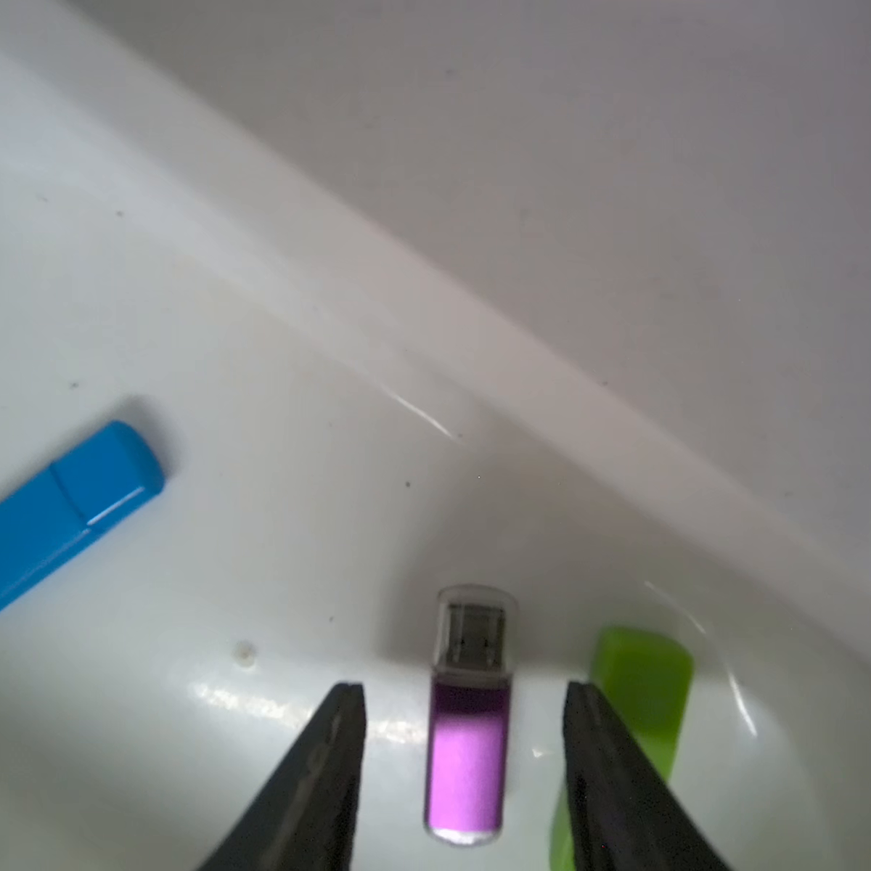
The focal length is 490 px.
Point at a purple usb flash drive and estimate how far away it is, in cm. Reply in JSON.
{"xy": [466, 755], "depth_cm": 10.2}
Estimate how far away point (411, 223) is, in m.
0.099
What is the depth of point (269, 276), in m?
0.100
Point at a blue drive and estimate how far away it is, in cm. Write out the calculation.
Pixel: (48, 521)
Edges: (20, 487), (73, 558)
Apparent span = sqrt((73 - 20)**2 + (558 - 487)**2) = 89 px
Real span ~ 1.8 cm
Distance = focal length * real span / apparent span = 490 * 1.8 / 89 = 9.9 cm
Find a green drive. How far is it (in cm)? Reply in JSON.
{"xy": [643, 694], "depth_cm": 10.1}
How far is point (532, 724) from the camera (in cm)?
11.0
